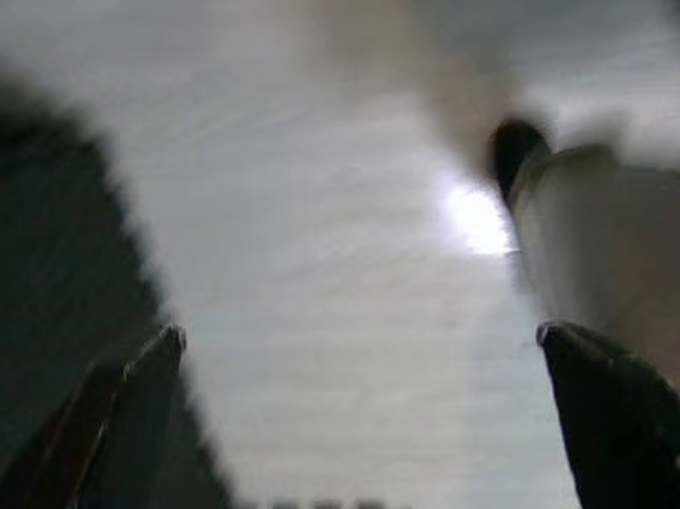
Say the depth of the spot at pixel <107, 102>.
24.2 in
What is the true 3D distance from the spot at pixel <381, 151> to the spot at pixel <107, 102>?
11.1 in
Looking at this photo, is the spot at pixel <534, 98> or the spot at pixel <312, 248> farther from where the picture was taken?
The spot at pixel <312, 248>
Determine whether the spot at pixel <565, 79> or the spot at pixel <629, 403> is closer to the camera.
The spot at pixel <629, 403>
How far is the spot at pixel <393, 81> located from the spot at pixel <565, 79>?
5.9 in
Checking: how far is the spot at pixel <393, 81> from my camera right now?
22.6 in
Report the depth value at the spot at pixel <381, 151>.
23.6 in
Measure how far the spot at pixel <312, 248> and the spot at pixel <629, 403> are from each other.
22.5 in
